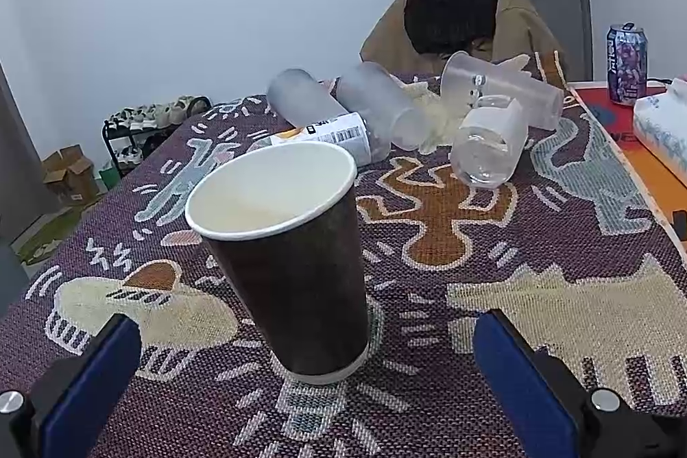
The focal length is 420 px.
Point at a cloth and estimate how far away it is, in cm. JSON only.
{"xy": [443, 443], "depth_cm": 19.1}
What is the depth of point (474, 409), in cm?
20.4
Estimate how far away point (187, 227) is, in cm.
46.7
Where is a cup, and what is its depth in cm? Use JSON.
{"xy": [288, 258], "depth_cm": 18.4}
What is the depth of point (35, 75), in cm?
229.7
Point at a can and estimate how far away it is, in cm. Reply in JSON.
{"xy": [626, 64], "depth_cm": 43.7}
